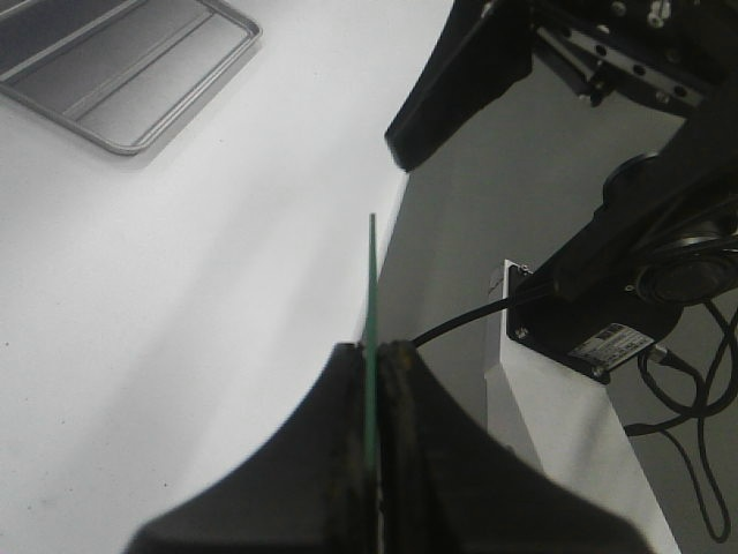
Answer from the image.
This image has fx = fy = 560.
The scene depth at point (277, 137) is 46.2 centimeters.
The 3D distance between point (542, 367) and point (277, 137) comes to 27.8 centimeters.
In camera coordinates, point (447, 22) has a depth of 19.2 centimeters.
Seen from the camera, point (717, 117) lies at a depth of 15.4 centimeters.
The distance between the lens and point (542, 367) is 43.8 centimeters.
